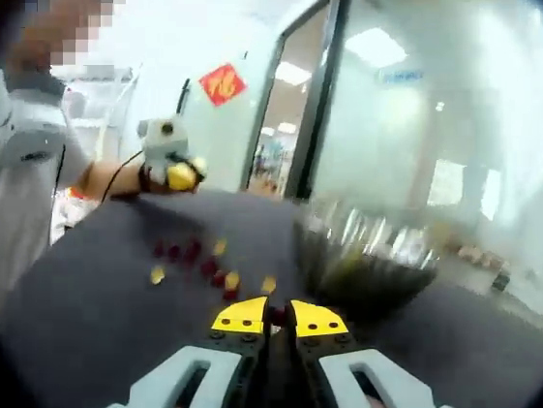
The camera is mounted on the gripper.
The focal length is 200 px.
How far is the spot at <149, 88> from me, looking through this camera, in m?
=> around 1.495 m
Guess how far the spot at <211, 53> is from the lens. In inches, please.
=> around 60.5 in
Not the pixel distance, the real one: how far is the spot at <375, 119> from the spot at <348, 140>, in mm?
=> around 149 mm
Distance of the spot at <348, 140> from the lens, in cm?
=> around 75.1 cm
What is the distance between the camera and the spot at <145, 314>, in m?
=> around 0.124 m
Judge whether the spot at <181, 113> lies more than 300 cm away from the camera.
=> no
